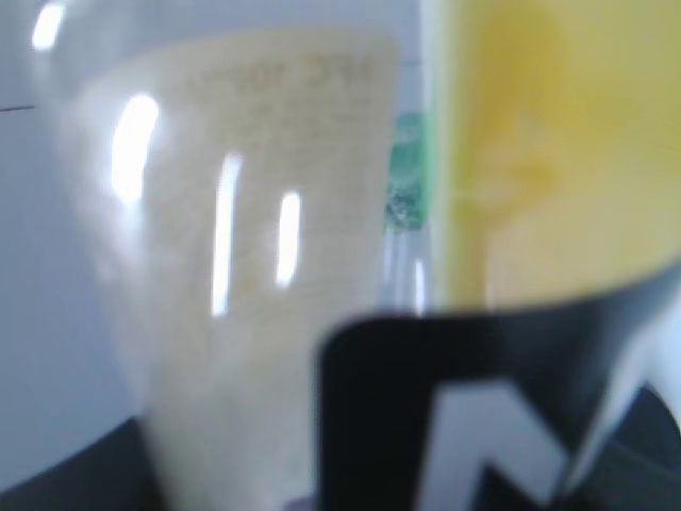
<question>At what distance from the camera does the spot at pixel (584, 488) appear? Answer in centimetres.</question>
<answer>6.6 centimetres</answer>
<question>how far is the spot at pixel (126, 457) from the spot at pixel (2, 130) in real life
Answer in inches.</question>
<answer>10.3 inches</answer>
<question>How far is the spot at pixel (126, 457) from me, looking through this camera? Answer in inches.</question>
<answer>2.9 inches</answer>
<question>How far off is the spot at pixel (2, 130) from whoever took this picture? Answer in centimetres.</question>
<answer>27.1 centimetres</answer>
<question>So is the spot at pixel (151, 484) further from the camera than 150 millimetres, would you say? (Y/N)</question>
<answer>N</answer>
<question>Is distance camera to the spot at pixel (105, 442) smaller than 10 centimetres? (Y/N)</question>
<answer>Y</answer>
